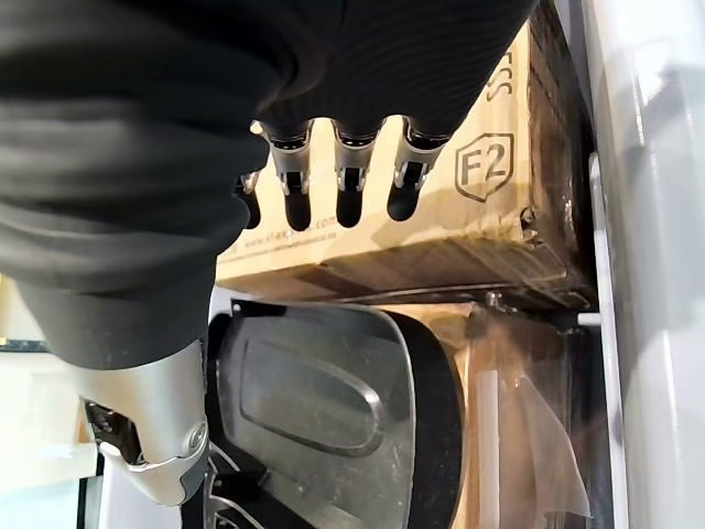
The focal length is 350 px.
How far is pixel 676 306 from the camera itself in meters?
0.12

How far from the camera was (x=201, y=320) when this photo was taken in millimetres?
69

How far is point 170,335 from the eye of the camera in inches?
2.52

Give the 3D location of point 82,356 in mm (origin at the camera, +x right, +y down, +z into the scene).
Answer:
(-44, 13, 60)

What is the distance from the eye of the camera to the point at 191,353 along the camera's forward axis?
7.1 centimetres

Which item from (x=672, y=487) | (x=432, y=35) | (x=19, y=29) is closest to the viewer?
(x=19, y=29)

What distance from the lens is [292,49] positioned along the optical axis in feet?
0.17

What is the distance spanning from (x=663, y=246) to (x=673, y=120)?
49 millimetres

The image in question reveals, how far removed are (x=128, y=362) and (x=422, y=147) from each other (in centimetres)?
9.6

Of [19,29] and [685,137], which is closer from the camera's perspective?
[19,29]

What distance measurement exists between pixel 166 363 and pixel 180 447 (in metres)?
0.03

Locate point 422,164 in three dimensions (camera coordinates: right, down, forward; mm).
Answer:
(31, -41, 123)

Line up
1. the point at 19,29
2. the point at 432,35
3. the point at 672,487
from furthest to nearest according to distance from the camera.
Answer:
the point at 672,487 > the point at 432,35 > the point at 19,29

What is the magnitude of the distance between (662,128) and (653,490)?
0.444 feet

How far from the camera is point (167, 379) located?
70 mm

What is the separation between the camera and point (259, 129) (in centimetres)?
16.1

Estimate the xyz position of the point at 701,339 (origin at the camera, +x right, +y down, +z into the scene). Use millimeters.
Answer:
(124, 20, 116)

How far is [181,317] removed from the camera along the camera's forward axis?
64 millimetres

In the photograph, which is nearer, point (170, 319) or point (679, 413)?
point (170, 319)

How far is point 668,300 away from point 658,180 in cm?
4.6

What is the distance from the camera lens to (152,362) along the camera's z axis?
6.5 cm

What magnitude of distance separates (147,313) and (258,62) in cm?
4.2

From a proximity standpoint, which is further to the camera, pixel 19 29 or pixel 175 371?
pixel 175 371
